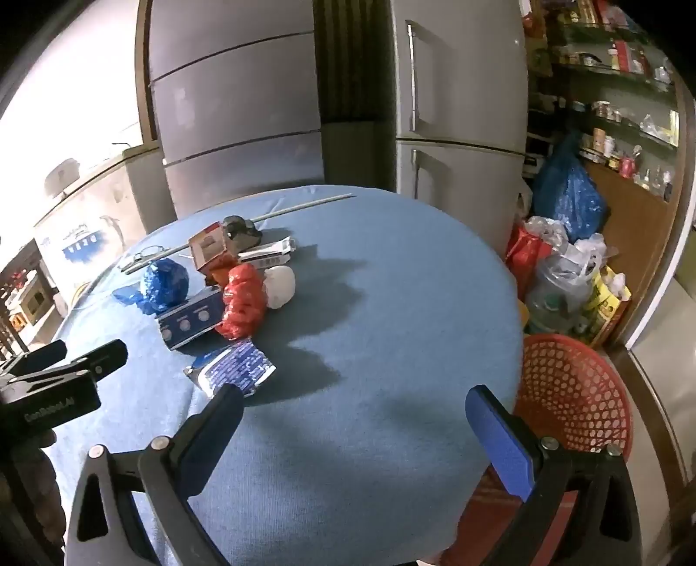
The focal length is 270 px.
**Question:** Which is the far one, the spot at pixel (158, 459) or the spot at pixel (246, 165)?
1: the spot at pixel (158, 459)
2: the spot at pixel (246, 165)
**Answer:** 2

**Question:** What's the straight distance from the spot at pixel (246, 165) over to the spot at pixel (330, 500)?
1: 87.9 cm
2: 279.6 cm
3: 156.7 cm
4: 49.2 cm
**Answer:** 1

**Question:** Please give distance of the spot at pixel (434, 306) from the spot at pixel (523, 398).
1: 91.1 cm
2: 13.1 cm
3: 47.8 cm
4: 25.1 cm
**Answer:** 4

**Question:** dist the spot at pixel (470, 115) to the spot at pixel (190, 334)?
1: 96.0 cm
2: 60.7 cm
**Answer:** 1

**Question:** The spot at pixel (523, 398) and the spot at pixel (330, 500): which one is nearer to the camera?
1: the spot at pixel (330, 500)
2: the spot at pixel (523, 398)
**Answer:** 1

**Question:** The spot at pixel (190, 334) is how far from the camera?
1: 46.3 cm
2: 23.0 cm
**Answer:** 2

**Question:** Give me the depth of the spot at pixel (434, 306).
1: 29.3 cm
2: 54.7 cm
**Answer:** 1

